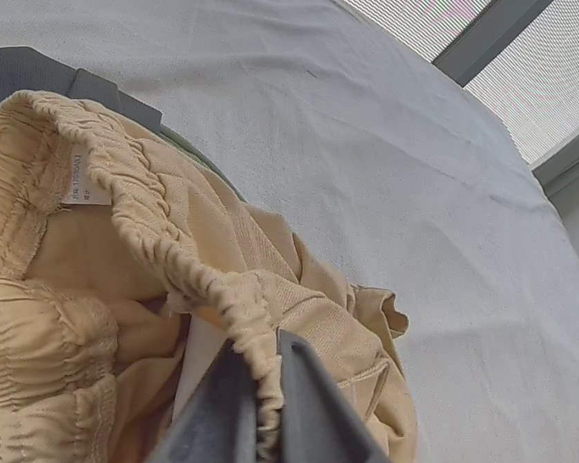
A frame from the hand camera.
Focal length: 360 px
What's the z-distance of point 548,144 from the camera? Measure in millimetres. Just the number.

1758

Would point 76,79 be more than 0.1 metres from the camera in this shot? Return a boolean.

True

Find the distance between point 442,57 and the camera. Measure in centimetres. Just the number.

133.1

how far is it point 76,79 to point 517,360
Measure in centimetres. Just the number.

58.1

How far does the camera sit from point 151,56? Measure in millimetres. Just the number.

290

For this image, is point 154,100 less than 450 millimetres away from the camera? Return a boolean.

True

